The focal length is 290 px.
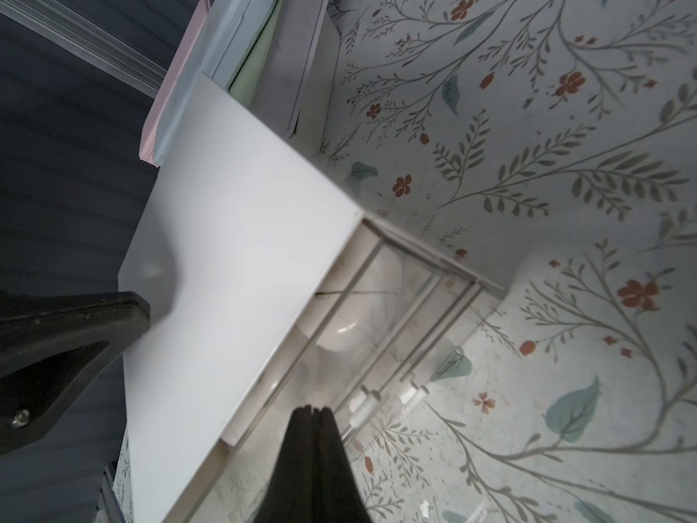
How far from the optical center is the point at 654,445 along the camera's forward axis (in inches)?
5.59

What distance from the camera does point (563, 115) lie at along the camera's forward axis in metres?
0.183

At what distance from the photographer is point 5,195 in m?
0.411

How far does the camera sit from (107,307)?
10.7 cm

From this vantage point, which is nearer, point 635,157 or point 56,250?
point 635,157

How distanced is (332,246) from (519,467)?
0.167 metres

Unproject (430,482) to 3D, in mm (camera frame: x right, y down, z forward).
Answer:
(49, 127, 189)

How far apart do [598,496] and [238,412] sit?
16.6 centimetres

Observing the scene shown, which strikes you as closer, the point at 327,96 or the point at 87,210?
the point at 327,96

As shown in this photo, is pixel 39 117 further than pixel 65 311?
Yes

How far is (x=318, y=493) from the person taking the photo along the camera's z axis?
64 millimetres

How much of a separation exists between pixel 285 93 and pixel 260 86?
2.8 cm

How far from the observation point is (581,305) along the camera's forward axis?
16.3 cm

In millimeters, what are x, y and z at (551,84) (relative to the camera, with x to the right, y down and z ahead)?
(121, -99, 190)

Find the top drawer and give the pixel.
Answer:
(366,317)

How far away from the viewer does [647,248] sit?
6.06 inches

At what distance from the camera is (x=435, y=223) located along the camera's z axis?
21.7 centimetres

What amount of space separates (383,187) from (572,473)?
0.196m
